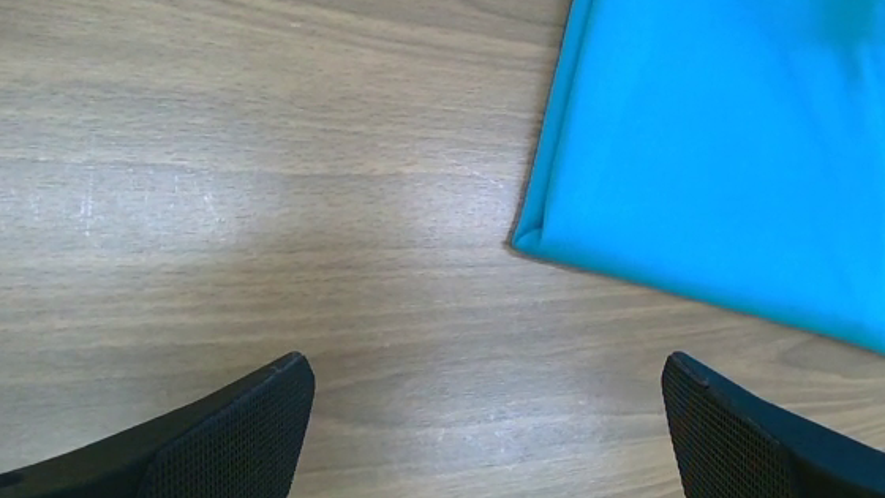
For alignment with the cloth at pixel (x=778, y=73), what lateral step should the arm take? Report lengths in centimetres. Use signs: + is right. +12.3
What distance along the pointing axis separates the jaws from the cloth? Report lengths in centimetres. 16.3
